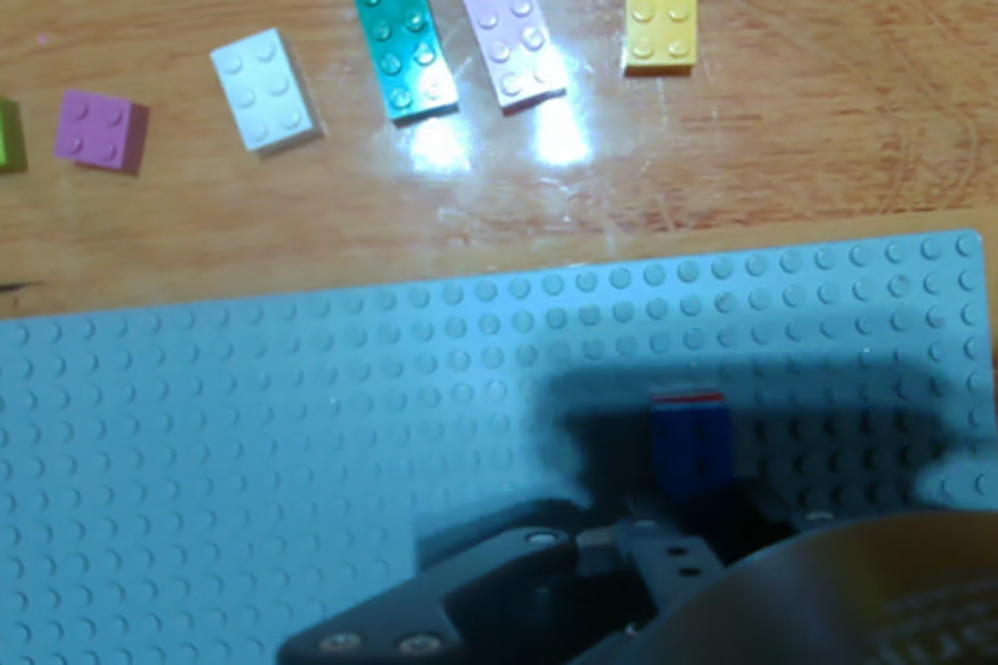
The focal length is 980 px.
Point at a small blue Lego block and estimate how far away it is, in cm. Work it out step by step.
Pixel: (692, 427)
Endpoints: (653, 452), (733, 452)
Span in pixels = 733 - 653 = 80 px
True span: about 1.9 cm
Depth = focal length * true span / span in pixels = 980 * 1.9 / 80 = 23.3 cm
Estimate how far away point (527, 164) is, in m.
0.235
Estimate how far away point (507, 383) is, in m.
0.233
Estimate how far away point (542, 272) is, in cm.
23.2
